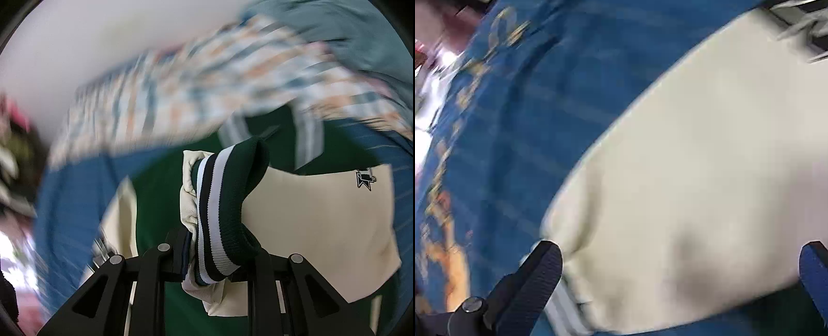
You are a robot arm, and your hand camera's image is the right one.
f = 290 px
Point column 643, row 29 or the cream sleeve at column 724, row 159, which one's closer?
A) point column 643, row 29
B) the cream sleeve at column 724, row 159

B

closest to cam between point column 481, row 164 and point column 594, row 257?
A) point column 481, row 164
B) point column 594, row 257

B

Give me the depth of point column 634, row 301.
A) 0.06 meters
B) 0.17 meters
C) 0.10 meters

B

depth check: point column 536, row 49 beyond point column 575, row 119?
A) No
B) Yes

B

